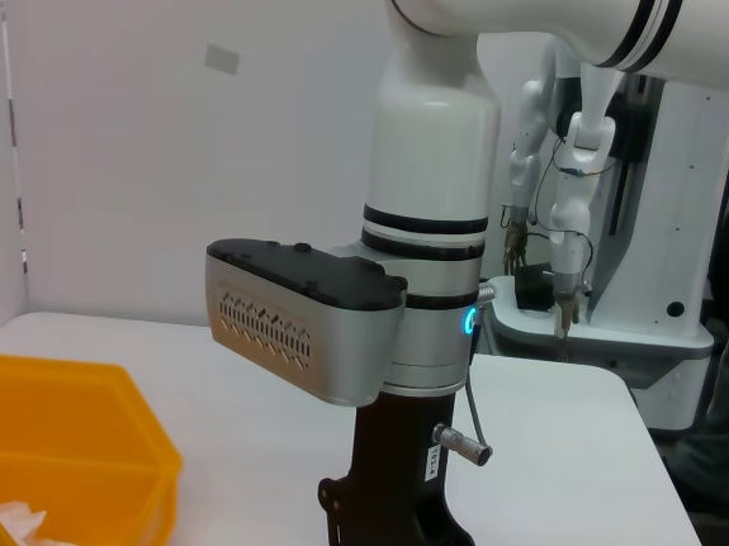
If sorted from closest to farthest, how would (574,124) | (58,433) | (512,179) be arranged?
(58,433)
(574,124)
(512,179)

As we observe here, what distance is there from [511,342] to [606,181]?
46.9cm

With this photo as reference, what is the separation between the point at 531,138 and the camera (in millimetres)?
2184

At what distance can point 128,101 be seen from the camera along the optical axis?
2.332 feet

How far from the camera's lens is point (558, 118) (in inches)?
76.95

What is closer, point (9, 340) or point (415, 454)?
point (415, 454)

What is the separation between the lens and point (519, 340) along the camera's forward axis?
197.7cm

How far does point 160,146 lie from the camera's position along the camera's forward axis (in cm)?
72.3

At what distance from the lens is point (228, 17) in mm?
678

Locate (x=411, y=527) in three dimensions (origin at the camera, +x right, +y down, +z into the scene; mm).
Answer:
(22, 118, 358)

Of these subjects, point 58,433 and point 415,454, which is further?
point 58,433

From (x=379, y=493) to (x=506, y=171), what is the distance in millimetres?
2145

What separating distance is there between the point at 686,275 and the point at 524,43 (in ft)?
2.883

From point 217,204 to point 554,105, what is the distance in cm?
143.1

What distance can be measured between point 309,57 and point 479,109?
38.7 centimetres

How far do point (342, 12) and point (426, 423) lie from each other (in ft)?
1.434

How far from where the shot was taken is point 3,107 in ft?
2.334

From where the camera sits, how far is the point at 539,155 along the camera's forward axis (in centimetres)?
221.9

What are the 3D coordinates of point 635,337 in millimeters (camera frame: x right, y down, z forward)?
(692, 165, 1980)

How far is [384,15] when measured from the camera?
66.8 cm

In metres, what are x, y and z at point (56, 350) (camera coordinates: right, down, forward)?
(-0.279, 0.070, 0.706)

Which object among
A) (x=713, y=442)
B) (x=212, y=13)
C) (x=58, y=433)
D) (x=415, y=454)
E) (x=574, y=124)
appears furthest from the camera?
(x=574, y=124)

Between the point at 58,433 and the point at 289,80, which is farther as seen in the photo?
the point at 289,80
